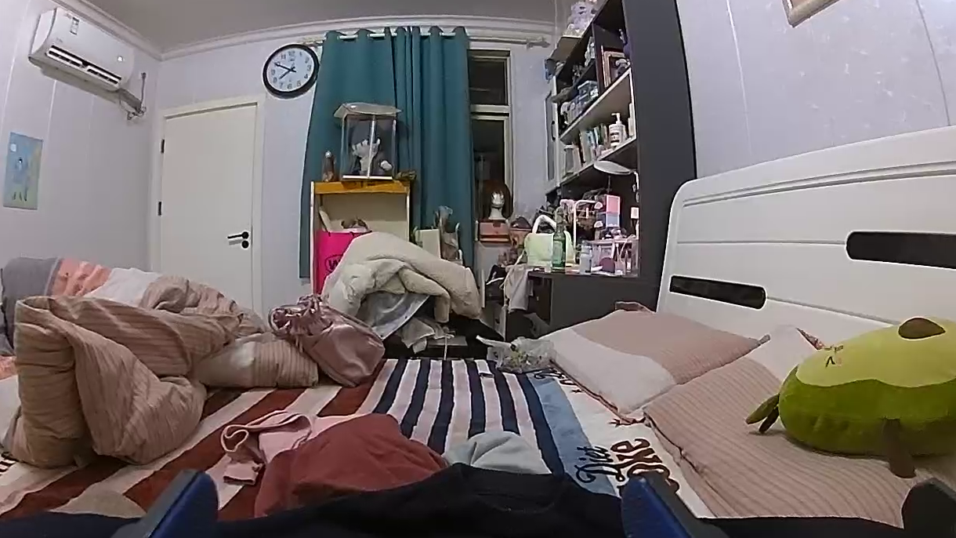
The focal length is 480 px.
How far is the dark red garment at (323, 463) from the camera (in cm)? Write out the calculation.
Physical size ≈ 21.9 cm
Opposite edges: (261, 477), (419, 443)
Size in pixels = √((419 − 261)² + (477 − 443)²) = 162 px
Depth = focal length × physical size / size in pixels = 480 × 21.9 / 162 = 64.9 cm
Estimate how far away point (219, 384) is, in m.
1.08
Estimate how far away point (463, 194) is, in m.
3.00
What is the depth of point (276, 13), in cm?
270.6
